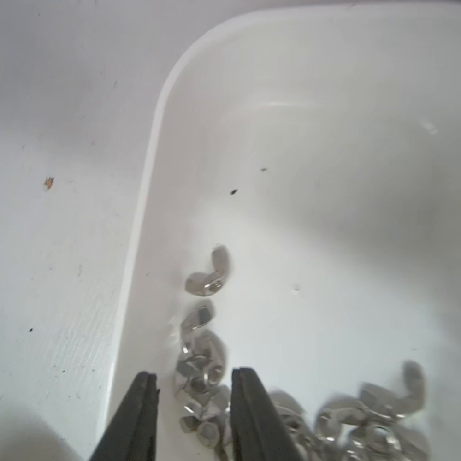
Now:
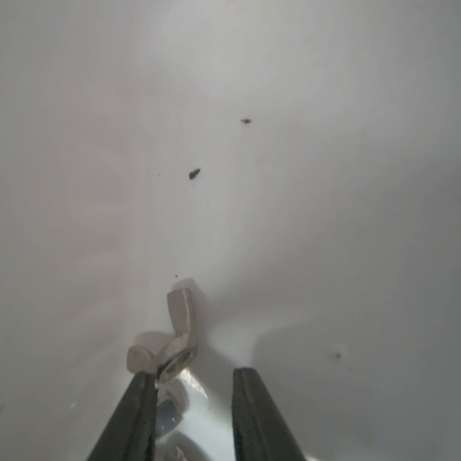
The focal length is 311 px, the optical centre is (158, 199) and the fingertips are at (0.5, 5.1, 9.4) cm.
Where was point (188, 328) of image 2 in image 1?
[221, 269]
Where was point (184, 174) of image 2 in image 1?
[229, 191]
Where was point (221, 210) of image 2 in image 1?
[245, 212]
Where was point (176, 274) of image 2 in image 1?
[217, 242]
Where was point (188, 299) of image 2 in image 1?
[223, 255]
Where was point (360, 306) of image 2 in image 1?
[305, 264]
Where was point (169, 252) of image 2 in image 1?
[214, 230]
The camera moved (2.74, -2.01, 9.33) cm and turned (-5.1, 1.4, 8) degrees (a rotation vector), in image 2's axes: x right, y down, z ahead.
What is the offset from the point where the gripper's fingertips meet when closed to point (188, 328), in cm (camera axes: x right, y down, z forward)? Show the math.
Same point in image 1: (221, 269)
Lens distortion: small
With the camera's turn undone = (221, 269) rotated by (5.1, -1.4, -8) degrees = (219, 232)
Shift in y = 232 - 328 = -96 px
Pixels from centre = 232 - 199 = 33 px
Depth = (focal length × move down - pixels from centre × move ahead) / shift = (311 × (-2.01) - 33 × 9.33) / (-96) = (-625.11 - 307.89) / (-96) = -933 / (-96) = 9.7 cm
Right of the camera ≈ 0.9 cm
Down from the camera ≈ 3.8 cm
Offset = (right, down, depth) - fingertips = (0.9, 3.8, 9.7) - (0.5, 5.1, 9.4) = (0.4, -1.3, 0.3) cm
Between the fingers? maybe
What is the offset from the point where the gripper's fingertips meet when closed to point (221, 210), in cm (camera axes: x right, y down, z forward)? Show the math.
Same point in image 1: (245, 212)
Lens distortion: small
With the camera's turn undone = (245, 212) rotated by (5.1, -1.4, -8) degrees = (236, 173)
Shift in y = 173 - 210 = -37 px
Pixels from centre = 173 - 199 = -26 px
Depth = (focal length × move down - pixels from centre × move ahead) / shift = (311 × (-2.01) - (-26) × 9.33) / (-37) = (-625.11 - (-242.58)) / (-37) = -382.53 / (-37) = 10.3 cm
Right of the camera = (x - centre x) × depth / focal length = (221 - 158) × 10.3 / 311 = 2.1 cm
Down from the camera = (y - centre y) × depth / focal length = (210 - 199) × 10.3 / 311 = 0.4 cm
Offset = (right, down, depth) - fingertips = (2.1, 0.4, 10.3) - (0.5, 5.1, 9.4) = (1.6, -4.7, 0.9) cm
Between the fingers? no
